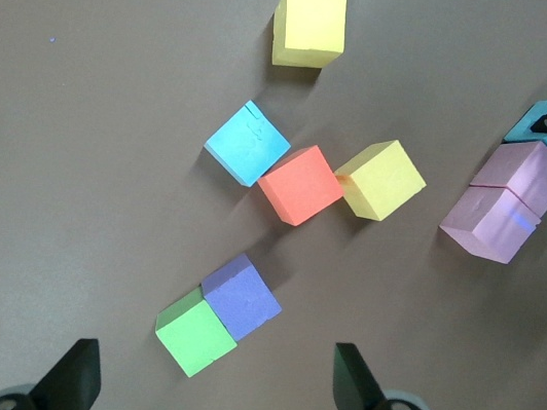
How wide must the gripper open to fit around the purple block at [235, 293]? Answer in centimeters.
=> 5.7 cm
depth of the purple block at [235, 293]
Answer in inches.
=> It's 15.8 in away.
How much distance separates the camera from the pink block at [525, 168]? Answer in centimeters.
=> Maybe 43.4 cm.
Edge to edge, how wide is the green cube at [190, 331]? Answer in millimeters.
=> Around 58 mm, I'd say.
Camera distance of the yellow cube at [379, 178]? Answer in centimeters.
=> 41.1 cm or so.
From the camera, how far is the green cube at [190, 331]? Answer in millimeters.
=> It's roughly 398 mm from the lens.
